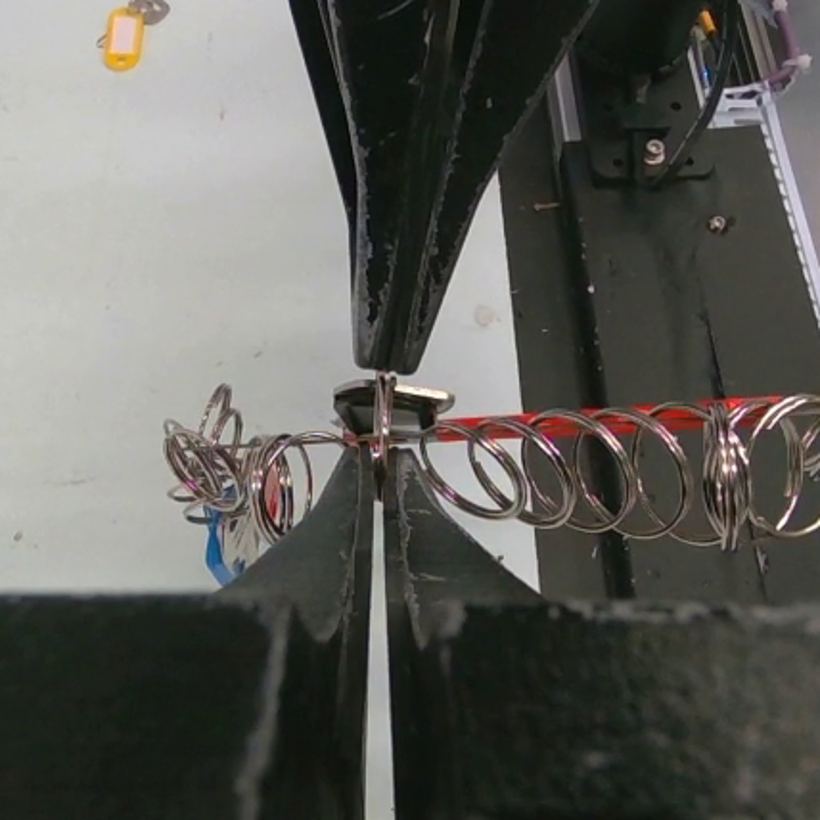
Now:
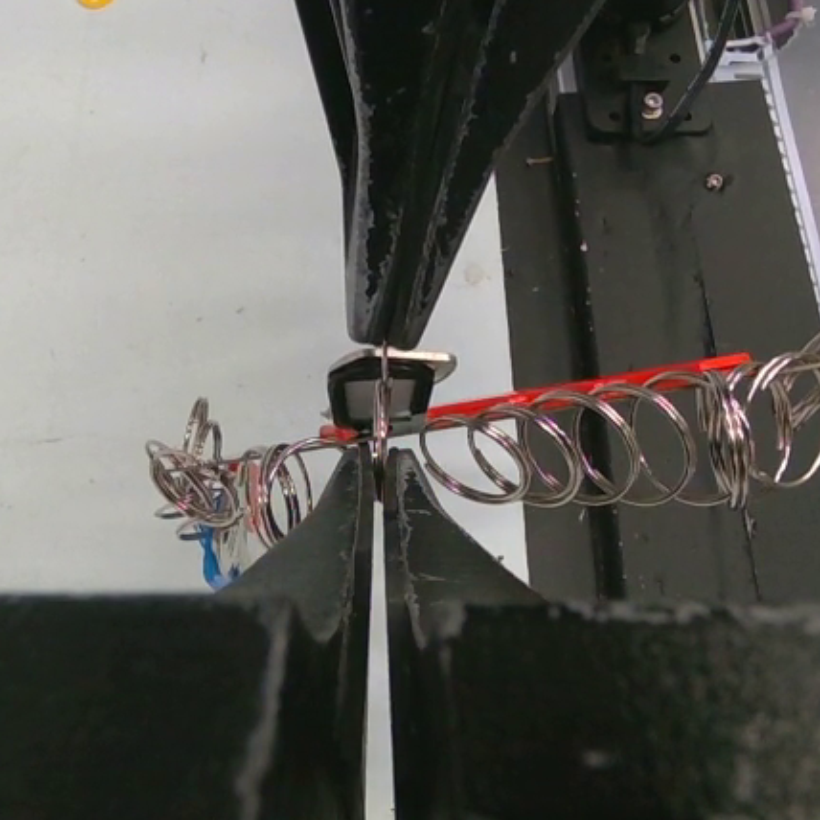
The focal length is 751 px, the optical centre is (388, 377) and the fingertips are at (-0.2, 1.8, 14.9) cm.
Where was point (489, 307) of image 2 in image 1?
[499, 348]
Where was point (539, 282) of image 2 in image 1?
[548, 323]
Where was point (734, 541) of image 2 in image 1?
[747, 576]
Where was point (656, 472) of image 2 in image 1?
[652, 504]
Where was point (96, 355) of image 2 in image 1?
[119, 399]
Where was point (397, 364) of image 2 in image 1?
[400, 399]
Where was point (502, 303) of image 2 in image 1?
[512, 344]
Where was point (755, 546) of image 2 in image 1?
[768, 581]
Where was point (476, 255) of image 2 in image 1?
[485, 297]
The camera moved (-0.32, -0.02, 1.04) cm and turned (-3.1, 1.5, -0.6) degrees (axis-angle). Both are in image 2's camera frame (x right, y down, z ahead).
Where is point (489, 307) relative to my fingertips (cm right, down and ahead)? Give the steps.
Same point in image 1: (499, 348)
Lens distortion: small
Corrected for the turn = (499, 348) rotated by (3.1, -1.5, 0.6) degrees = (480, 308)
Shift in x = 480 − 489 = -9 px, too small to triangulate
Depth by eye ≈ 38.2 cm
Right of the camera = (x − centre x) × depth ÷ focal length = (489 − 388) × 38.2 ÷ 751 = 5.1 cm
Down from the camera = (y − centre y) × depth ÷ focal length = (307 − 377) × 38.2 ÷ 751 = -3.6 cm
Offset = (right, down, depth) − fingertips = (5.1, -3.6, 38.2) − (-0.2, 1.8, 14.9) = (5.3, -5.4, 23.3) cm
Is that point where the fingertips would close? no
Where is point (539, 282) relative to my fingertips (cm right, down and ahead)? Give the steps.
Same point in image 1: (548, 323)
Lens distortion: small
Corrected for the turn = (548, 323) rotated by (3.1, -1.5, 0.6) degrees = (529, 284)
Shift in x = 529 − 539 = -10 px
Pixels from centre = 529 − 388 = 141 px
Depth = (focal length × move right − pixels from centre × move ahead) ÷ shift = (751 × (-0.32) − 141 × 1.04) ÷ (-10) = (-240.32 − 146.64) ÷ (-10) = -386.96 ÷ (-10) = 38.7 cm
Right of the camera = (x − centre x) × depth ÷ focal length = (539 − 388) × 38.7 ÷ 751 = 7.8 cm
Down from the camera = (y − centre y) × depth ÷ focal length = (282 − 377) × 38.7 ÷ 751 = -4.9 cm
Offset = (right, down, depth) − fingertips = (7.8, -4.9, 38.7) − (-0.2, 1.8, 14.9) = (8.0, -6.7, 23.8) cm
Is that point where the fingertips would close? no
